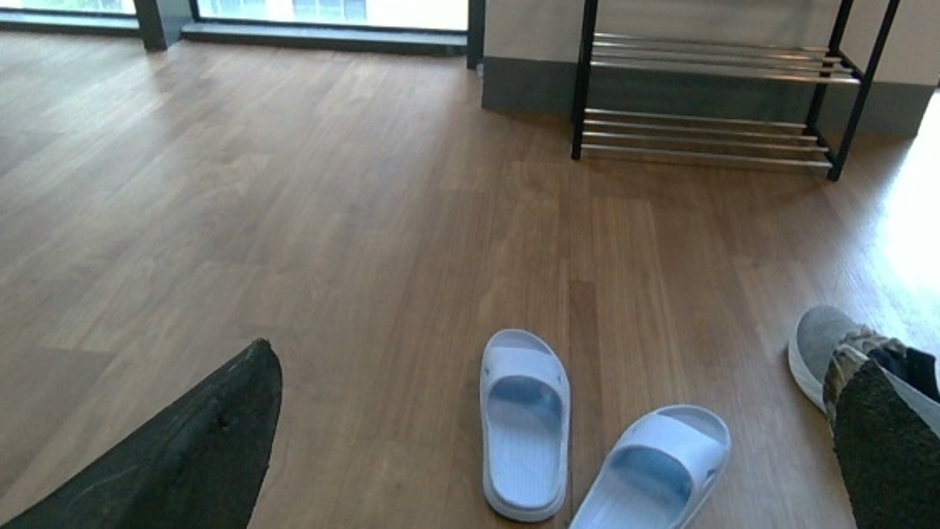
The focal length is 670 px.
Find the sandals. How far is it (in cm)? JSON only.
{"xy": [524, 420], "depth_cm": 67.3}
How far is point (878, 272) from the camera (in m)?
0.945
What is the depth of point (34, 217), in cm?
106.2
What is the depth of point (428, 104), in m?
1.449
